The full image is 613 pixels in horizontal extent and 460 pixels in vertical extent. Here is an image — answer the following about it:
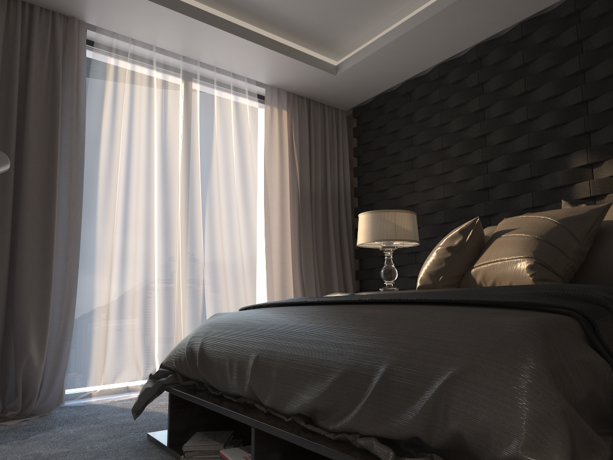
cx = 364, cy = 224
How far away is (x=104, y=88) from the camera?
11.9ft

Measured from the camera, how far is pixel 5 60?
10.5 feet

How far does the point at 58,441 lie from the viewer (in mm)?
2399

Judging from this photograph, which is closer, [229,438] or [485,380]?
[485,380]

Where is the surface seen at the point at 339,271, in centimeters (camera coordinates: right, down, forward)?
(-24, 43, 489)

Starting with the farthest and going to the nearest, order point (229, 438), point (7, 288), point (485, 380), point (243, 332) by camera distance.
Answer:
point (7, 288) → point (229, 438) → point (243, 332) → point (485, 380)

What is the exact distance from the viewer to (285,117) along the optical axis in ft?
15.5

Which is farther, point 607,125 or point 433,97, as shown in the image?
point 433,97

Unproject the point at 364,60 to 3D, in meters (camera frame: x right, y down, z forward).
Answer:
(0.00, -1.31, 4.19)

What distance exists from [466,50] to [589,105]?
1.26 meters

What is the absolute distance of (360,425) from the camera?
1.20 meters

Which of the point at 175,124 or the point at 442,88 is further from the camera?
the point at 442,88

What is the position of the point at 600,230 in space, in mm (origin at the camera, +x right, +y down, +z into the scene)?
(1064, 28, 2372)

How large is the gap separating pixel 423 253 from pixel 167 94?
91.0 inches

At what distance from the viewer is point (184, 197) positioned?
4.02 metres

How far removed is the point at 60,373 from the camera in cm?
314

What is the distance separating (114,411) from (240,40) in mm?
2606

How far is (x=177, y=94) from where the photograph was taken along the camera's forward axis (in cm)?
399

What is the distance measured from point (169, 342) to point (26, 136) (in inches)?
64.0

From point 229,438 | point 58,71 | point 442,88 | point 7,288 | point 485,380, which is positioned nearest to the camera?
point 485,380

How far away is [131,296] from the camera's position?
141 inches

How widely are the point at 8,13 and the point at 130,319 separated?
206 cm

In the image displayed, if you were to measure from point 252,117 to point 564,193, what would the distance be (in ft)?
8.65
